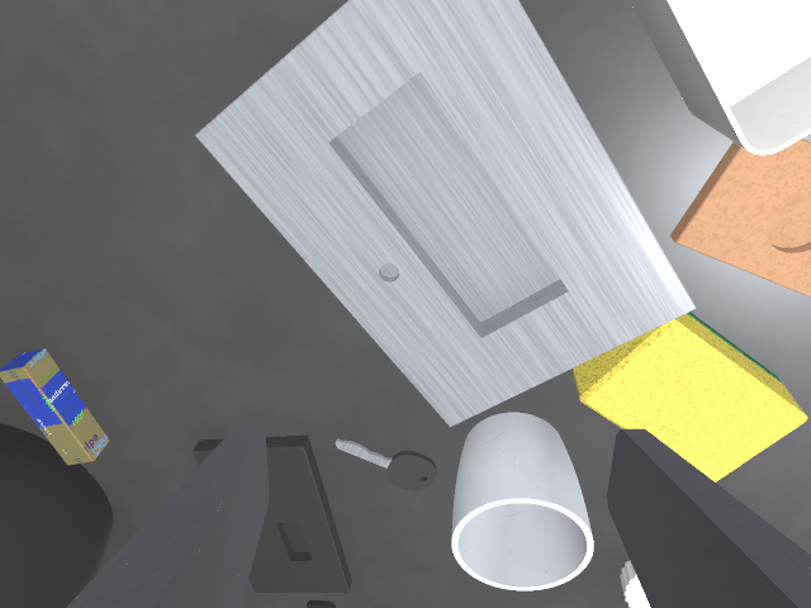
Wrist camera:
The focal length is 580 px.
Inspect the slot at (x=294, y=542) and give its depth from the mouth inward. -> 0.6 cm
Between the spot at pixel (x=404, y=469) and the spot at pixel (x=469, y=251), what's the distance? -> 15.8 cm
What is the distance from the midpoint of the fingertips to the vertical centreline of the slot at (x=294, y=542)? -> 24.7 cm
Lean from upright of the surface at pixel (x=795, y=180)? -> 90°
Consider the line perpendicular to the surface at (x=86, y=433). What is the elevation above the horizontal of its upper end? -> 0°
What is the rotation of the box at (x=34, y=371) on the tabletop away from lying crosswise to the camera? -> 73°
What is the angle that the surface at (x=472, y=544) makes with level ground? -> 89°
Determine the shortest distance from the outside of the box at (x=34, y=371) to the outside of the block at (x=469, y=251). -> 18.0 cm
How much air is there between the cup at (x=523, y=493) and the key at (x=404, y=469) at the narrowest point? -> 1.8 cm
